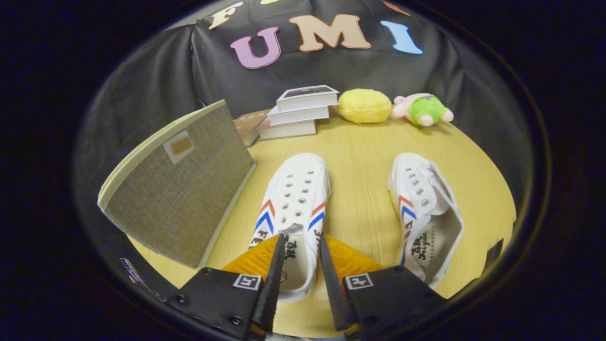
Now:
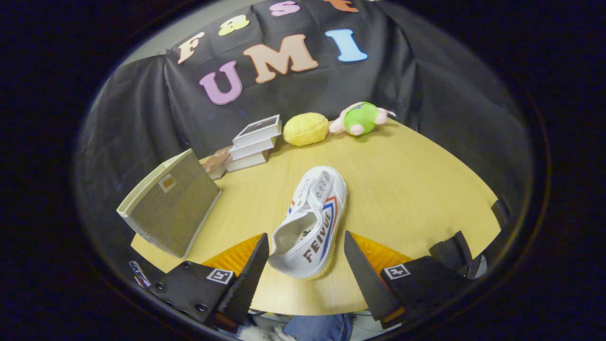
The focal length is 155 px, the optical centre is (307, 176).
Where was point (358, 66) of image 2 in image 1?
[412, 58]
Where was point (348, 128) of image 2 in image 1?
[417, 116]
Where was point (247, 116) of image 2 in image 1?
[282, 84]
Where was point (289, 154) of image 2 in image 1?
[344, 130]
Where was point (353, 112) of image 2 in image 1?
[423, 102]
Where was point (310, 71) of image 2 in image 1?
[361, 51]
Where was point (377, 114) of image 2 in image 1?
[446, 111]
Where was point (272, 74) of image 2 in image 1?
[320, 44]
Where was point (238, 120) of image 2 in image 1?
[269, 88]
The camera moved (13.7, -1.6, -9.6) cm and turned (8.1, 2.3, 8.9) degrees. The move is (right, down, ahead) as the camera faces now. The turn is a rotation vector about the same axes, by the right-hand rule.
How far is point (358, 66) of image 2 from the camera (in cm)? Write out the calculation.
Match in image 1: (412, 58)
Lens distortion: too large to triangulate
Depth ≈ 64.5 cm
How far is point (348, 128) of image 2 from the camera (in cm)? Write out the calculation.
Match in image 1: (417, 116)
Lens distortion: too large to triangulate
Depth ≈ 47.6 cm
